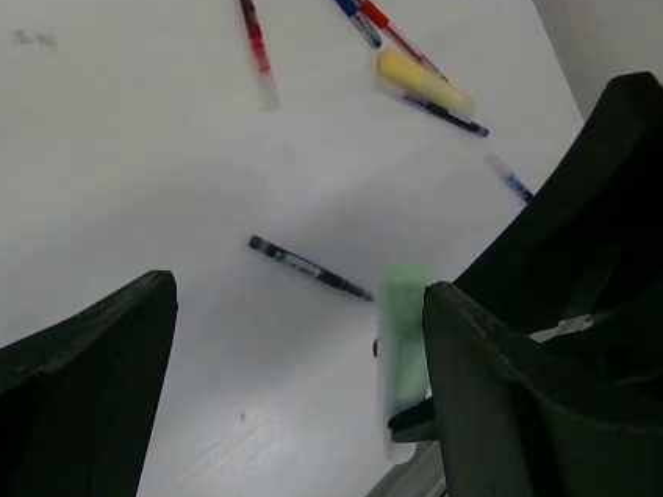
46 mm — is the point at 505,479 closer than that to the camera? Nope
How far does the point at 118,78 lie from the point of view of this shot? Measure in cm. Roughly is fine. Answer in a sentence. The point at 118,78 sits 39 cm from the camera.
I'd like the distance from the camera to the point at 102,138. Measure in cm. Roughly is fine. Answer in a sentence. Seen from the camera, the point at 102,138 lies at a depth of 38 cm.
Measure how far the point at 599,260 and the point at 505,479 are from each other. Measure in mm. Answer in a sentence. The vector from the point at 599,260 to the point at 505,479 has a length of 121 mm.
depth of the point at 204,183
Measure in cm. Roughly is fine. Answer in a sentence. The point at 204,183 sits 42 cm from the camera.
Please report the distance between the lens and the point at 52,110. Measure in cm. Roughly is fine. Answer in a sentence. In this image, the depth of the point at 52,110 is roughly 37 cm.
